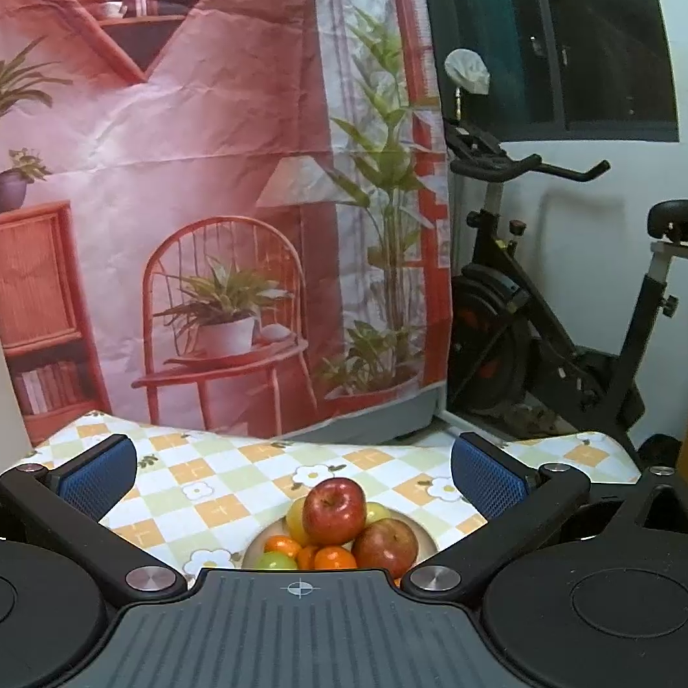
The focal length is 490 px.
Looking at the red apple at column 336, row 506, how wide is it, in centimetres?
5.8

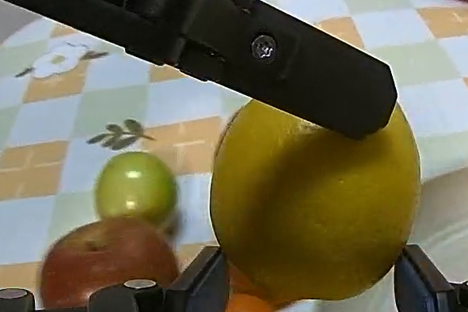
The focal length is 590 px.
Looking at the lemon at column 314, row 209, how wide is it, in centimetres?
4.8

